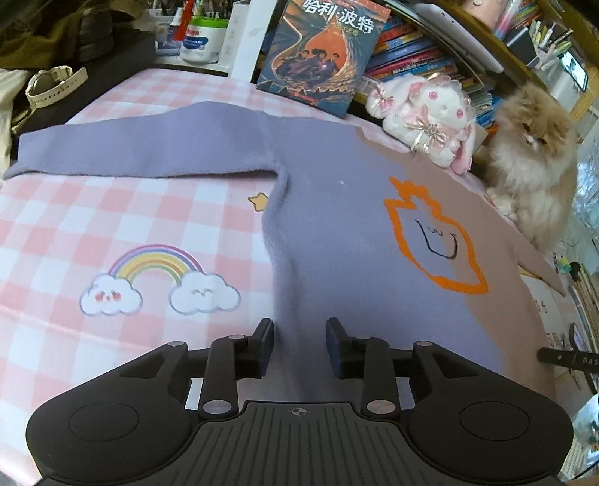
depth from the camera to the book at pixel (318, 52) Looks like 37.3 centimetres.
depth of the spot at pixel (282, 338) Looks like 15.7 centimetres.
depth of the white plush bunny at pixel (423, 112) Looks like 42.7 centimetres.
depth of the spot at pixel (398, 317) Looks like 19.0 centimetres.
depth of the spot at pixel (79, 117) Looks like 23.0 centimetres.
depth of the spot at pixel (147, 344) Looks like 13.6 centimetres.
